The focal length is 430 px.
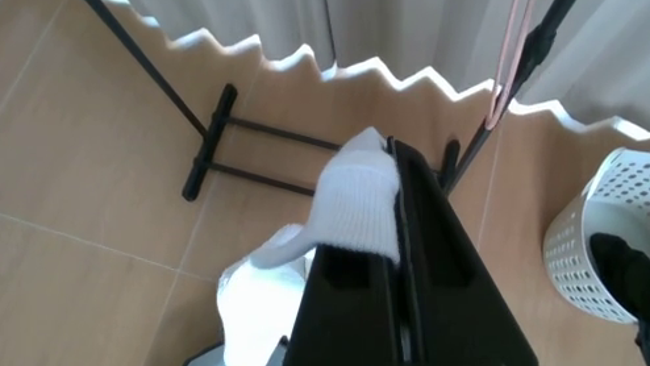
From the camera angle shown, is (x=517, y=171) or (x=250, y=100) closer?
(x=517, y=171)

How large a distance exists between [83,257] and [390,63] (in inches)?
44.46

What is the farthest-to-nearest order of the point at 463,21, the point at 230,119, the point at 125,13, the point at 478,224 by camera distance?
1. the point at 125,13
2. the point at 230,119
3. the point at 478,224
4. the point at 463,21

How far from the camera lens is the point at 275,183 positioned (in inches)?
53.04

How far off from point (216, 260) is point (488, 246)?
0.81 metres

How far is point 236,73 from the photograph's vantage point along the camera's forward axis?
1489mm

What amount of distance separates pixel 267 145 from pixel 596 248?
1.02m

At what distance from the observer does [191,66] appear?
151.5 centimetres

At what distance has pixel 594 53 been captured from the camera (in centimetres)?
102.8

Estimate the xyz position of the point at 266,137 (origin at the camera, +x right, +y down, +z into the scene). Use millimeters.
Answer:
(-189, -149, 1409)

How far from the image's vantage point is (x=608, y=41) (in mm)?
985

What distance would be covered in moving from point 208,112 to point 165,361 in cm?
77.4

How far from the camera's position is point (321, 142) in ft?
4.48

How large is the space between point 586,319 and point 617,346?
0.342 ft

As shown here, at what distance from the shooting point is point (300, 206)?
133.3 cm

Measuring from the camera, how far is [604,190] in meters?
1.13

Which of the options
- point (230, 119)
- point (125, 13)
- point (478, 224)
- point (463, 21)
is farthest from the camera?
point (125, 13)

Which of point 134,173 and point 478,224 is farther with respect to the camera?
point 134,173

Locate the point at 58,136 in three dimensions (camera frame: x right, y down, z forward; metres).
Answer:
(-0.903, -0.159, 1.491)

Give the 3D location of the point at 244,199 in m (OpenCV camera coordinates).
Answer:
(-0.252, 0.051, 1.360)

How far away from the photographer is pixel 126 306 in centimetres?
130.2

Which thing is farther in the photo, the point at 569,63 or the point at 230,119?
the point at 230,119

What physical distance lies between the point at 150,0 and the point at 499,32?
41.78 inches
